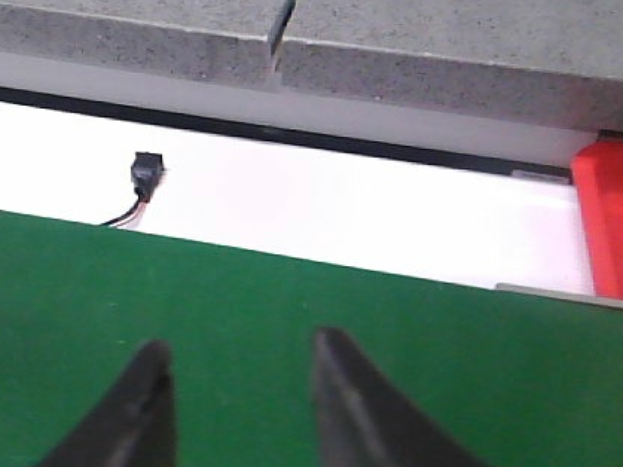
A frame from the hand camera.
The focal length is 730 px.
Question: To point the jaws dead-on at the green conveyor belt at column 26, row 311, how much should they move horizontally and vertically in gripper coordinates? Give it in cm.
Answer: left: 10.5; down: 10.7

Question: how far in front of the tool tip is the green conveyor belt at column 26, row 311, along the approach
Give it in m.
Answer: 0.211

